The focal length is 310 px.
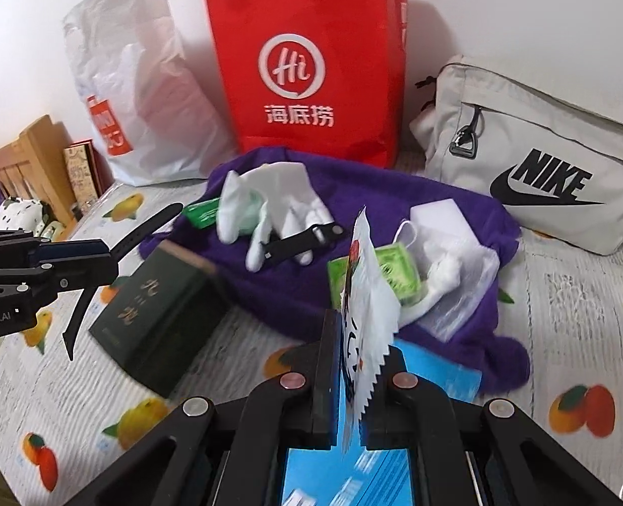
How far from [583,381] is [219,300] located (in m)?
0.34

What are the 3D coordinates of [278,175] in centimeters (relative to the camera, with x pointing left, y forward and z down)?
(3.6, 32.4, -8.3)

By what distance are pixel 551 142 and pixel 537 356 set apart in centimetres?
22.3

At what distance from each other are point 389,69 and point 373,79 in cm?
2.2

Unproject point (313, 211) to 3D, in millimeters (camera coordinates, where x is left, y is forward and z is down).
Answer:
(-2, 341, -45)

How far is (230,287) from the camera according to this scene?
0.27 meters

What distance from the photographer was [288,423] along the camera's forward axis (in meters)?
0.07

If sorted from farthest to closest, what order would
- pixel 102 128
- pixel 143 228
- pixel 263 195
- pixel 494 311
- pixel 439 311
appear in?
1. pixel 102 128
2. pixel 263 195
3. pixel 439 311
4. pixel 494 311
5. pixel 143 228

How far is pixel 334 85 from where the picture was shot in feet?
1.03

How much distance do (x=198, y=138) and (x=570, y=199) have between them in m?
0.49

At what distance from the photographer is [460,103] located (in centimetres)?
30.0

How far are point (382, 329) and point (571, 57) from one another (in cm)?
50.9

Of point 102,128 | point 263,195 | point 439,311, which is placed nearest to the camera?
point 439,311

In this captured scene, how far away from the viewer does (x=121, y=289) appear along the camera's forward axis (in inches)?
9.59

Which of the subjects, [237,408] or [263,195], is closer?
[237,408]

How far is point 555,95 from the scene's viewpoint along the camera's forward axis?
22.6 centimetres

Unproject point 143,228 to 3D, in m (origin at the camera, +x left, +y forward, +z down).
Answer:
(0.112, 0.184, -0.015)

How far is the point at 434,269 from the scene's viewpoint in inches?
9.70

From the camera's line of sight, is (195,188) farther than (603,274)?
Yes

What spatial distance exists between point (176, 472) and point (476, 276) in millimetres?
254

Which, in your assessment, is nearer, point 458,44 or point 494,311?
point 494,311

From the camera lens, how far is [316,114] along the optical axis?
1.156ft

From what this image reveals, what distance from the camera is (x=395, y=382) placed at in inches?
2.92
